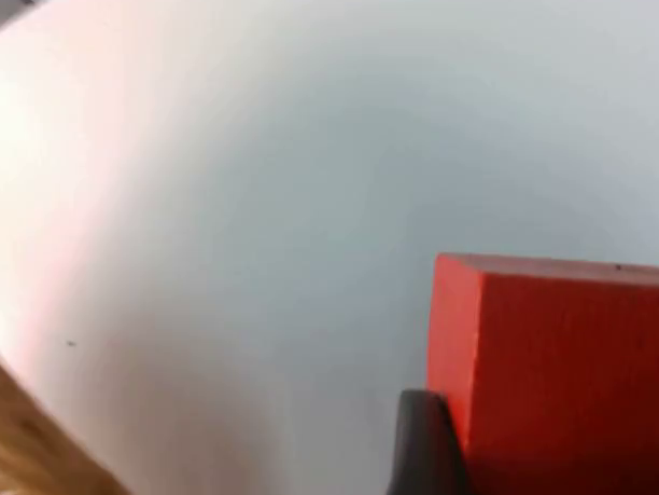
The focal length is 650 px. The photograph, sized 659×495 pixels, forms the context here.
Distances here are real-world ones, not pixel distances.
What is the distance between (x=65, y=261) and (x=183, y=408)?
11.5 cm

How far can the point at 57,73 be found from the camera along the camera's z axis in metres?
0.398

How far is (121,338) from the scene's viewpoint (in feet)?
1.067

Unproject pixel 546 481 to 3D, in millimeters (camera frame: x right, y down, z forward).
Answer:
(31, 33, 94)

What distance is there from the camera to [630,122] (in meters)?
0.250

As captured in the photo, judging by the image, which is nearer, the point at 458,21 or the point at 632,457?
the point at 632,457

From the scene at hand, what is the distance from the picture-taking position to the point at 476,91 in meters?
0.280

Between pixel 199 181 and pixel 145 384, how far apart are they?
0.336ft

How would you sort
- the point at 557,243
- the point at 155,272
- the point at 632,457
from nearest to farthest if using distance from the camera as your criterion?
the point at 632,457 → the point at 557,243 → the point at 155,272

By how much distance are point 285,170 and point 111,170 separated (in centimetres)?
10.9

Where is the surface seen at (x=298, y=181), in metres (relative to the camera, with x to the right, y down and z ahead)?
(-0.014, -0.031, 0.306)

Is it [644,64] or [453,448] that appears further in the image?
[644,64]

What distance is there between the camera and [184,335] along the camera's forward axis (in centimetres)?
31.0

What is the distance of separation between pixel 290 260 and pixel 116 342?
0.101 meters

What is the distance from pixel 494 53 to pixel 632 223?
0.093 m

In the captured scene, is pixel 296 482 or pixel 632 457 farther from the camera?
pixel 296 482

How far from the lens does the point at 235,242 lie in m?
0.312

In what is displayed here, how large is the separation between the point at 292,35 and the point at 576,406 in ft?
0.902

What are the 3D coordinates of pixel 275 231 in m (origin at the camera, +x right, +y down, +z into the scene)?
(-0.025, -0.008, 0.304)

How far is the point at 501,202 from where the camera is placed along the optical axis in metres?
0.263

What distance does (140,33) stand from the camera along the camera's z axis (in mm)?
377

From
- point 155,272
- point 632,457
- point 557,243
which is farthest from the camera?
point 155,272

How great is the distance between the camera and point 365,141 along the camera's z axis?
297 millimetres
